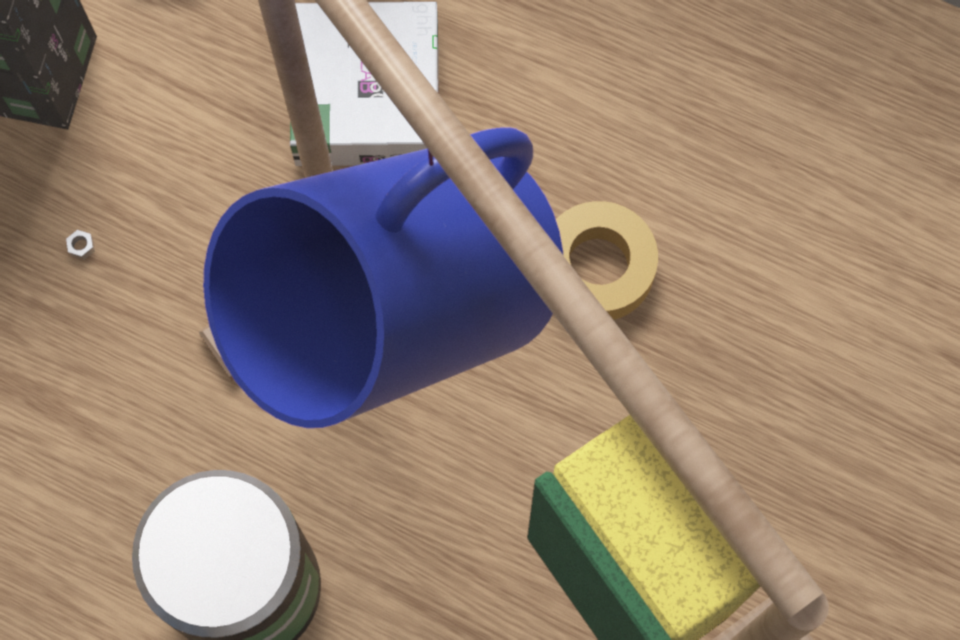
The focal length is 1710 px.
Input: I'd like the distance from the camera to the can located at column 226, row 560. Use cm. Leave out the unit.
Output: 75
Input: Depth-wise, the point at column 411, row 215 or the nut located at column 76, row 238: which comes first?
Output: point at column 411, row 215
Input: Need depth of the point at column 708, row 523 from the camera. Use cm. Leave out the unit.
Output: 48
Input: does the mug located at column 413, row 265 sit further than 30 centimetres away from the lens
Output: Yes.
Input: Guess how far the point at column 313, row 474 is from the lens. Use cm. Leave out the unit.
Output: 87
